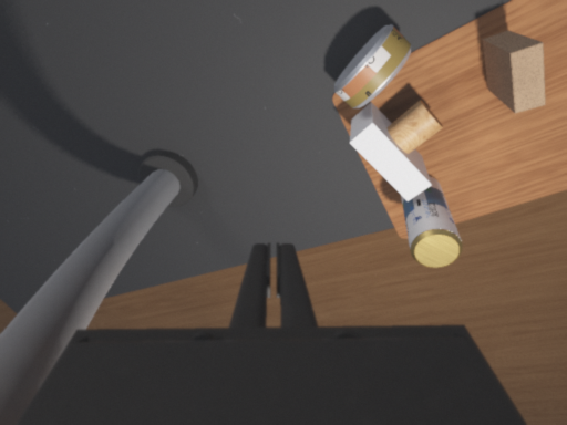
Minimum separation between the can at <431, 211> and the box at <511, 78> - 12.1 cm
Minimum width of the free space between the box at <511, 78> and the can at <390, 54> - 7.8 cm
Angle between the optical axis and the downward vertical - 35 deg
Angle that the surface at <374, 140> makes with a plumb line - 90 deg
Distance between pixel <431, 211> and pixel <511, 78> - 15.1 cm
